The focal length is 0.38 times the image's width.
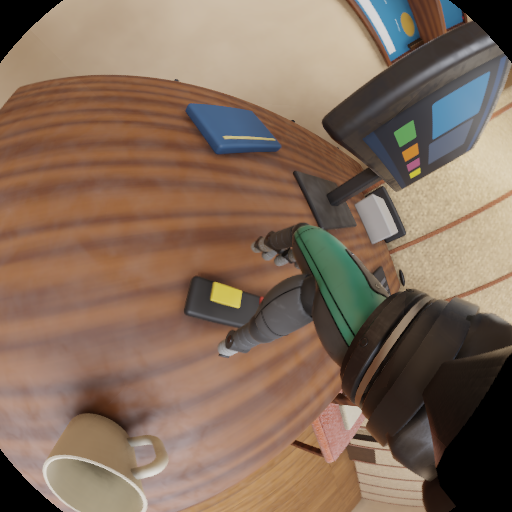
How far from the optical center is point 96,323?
0.147 meters

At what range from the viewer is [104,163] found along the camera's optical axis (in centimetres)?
20.0

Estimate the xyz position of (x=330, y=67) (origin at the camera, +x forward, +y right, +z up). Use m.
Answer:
(0.599, 0.383, 0.969)

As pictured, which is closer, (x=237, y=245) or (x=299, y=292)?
(x=299, y=292)

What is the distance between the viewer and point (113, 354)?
147 millimetres

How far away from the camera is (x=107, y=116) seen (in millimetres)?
215

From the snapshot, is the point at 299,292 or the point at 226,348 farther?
the point at 226,348

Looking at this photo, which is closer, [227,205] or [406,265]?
[227,205]

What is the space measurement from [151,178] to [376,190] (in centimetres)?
99.2

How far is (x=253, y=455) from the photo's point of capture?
174 millimetres

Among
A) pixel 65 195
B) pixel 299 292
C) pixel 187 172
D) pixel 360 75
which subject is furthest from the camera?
pixel 360 75

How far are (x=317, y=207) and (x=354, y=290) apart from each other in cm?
42.4

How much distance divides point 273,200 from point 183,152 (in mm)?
202

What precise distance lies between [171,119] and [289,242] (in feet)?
1.214

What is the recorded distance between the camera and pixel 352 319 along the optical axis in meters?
0.068

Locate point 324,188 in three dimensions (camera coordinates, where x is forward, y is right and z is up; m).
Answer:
(0.539, 0.209, 0.206)

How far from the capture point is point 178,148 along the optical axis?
29.0cm

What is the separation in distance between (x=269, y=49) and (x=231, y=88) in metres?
0.264

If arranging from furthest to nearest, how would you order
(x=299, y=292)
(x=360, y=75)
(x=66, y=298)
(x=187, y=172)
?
(x=360, y=75)
(x=187, y=172)
(x=66, y=298)
(x=299, y=292)

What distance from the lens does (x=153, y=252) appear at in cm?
21.5

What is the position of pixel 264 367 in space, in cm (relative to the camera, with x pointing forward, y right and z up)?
(24.6, 1.2, -16.0)

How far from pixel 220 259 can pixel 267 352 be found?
152mm

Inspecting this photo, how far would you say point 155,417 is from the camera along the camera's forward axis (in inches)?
5.57
